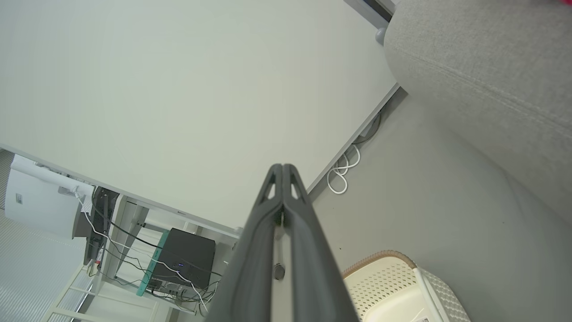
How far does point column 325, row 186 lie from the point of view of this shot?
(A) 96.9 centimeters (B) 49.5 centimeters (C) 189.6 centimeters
A
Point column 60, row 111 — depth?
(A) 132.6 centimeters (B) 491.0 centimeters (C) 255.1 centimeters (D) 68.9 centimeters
D
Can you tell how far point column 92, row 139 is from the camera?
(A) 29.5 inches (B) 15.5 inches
A
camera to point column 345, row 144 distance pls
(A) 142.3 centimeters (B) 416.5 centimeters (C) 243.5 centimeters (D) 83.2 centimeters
D
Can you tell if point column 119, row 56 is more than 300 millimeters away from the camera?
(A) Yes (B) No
A
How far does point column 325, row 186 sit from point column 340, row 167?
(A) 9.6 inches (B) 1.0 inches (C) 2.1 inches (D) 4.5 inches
D
